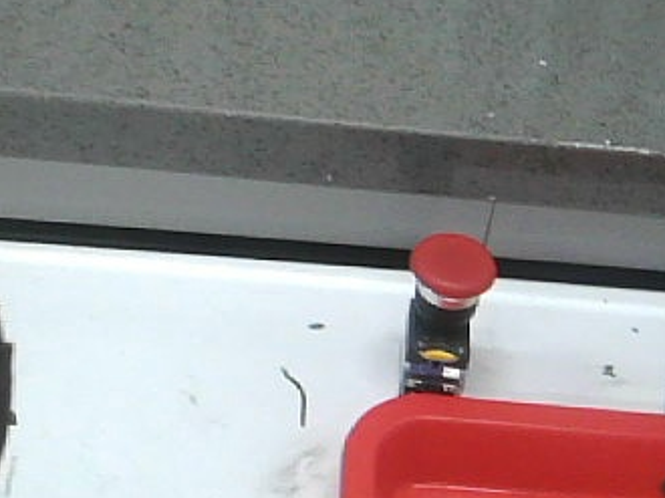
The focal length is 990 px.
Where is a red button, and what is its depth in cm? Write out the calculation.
Pixel: (456, 265)
Edge pixels: (427, 238), (483, 293)
Size in pixels = √((483 − 427)² + (293 − 238)²) = 78 px
True size ≈ 3.7 cm
Depth = focal length × true size / size in pixels = 990 × 3.7 / 78 = 47.0 cm
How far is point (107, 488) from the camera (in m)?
0.41
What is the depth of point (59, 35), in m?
0.53
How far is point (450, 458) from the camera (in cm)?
42.7
